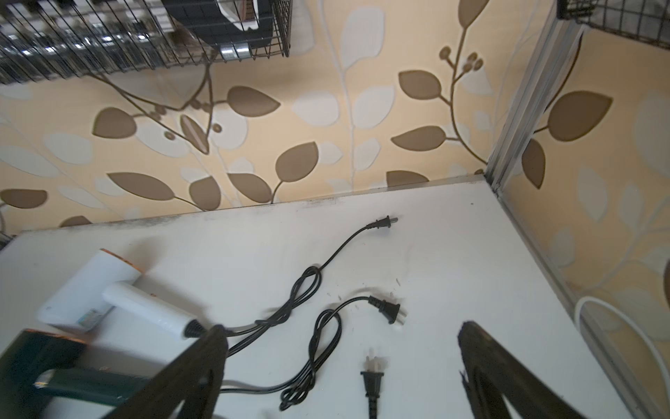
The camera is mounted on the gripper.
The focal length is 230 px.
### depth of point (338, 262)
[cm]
~42.4 cm

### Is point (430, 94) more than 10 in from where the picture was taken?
yes

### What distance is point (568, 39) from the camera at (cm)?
~33.7 cm

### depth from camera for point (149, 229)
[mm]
~532 mm

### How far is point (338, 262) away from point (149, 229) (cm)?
~44.5 cm

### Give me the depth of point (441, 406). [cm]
~28.2 cm

